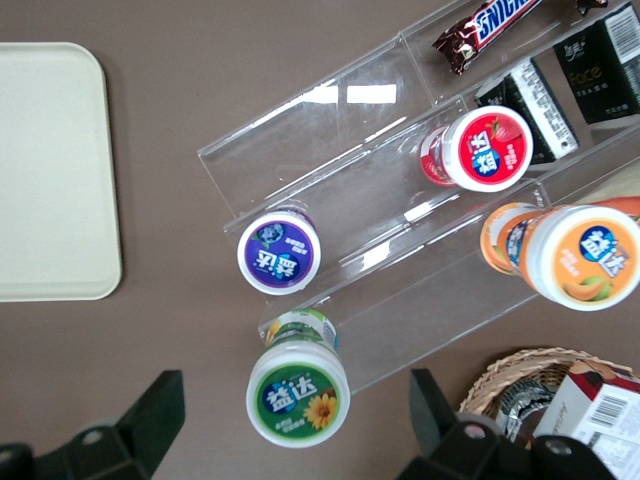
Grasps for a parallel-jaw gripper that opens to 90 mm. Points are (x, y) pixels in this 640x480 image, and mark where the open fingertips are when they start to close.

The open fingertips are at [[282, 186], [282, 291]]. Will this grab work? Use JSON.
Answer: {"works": false, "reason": "blocked"}

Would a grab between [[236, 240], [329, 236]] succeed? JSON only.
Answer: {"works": true}

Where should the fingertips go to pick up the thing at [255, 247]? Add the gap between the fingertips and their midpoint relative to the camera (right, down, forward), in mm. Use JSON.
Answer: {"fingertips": [[230, 244], [334, 257]], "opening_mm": 77, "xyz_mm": [-30, 8, 282]}

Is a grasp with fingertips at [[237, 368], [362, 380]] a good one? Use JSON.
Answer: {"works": true}

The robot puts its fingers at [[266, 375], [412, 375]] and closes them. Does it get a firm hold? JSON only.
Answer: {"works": false, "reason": "finger_hits_object"}

